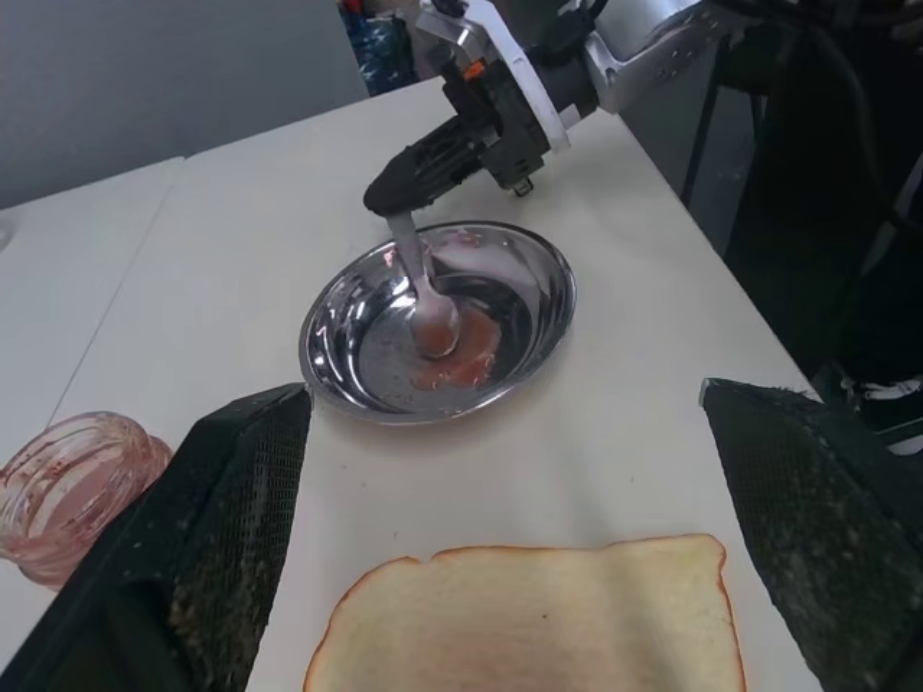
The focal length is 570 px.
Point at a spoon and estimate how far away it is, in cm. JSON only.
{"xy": [434, 323], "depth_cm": 29.4}
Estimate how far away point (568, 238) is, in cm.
31.5
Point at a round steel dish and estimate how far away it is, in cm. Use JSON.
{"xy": [505, 273], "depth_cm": 29.5}
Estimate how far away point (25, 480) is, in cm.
18.7
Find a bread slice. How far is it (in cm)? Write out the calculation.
Location: (623, 616)
Edge pixels: (333, 613), (730, 613)
Apparent span = 730 − 333 = 397 px
Physical span ≈ 12.7 cm
Depth = focal length × physical span / apparent span = 570 × 12.7 / 397 = 18.2 cm
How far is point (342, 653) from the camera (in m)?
0.185
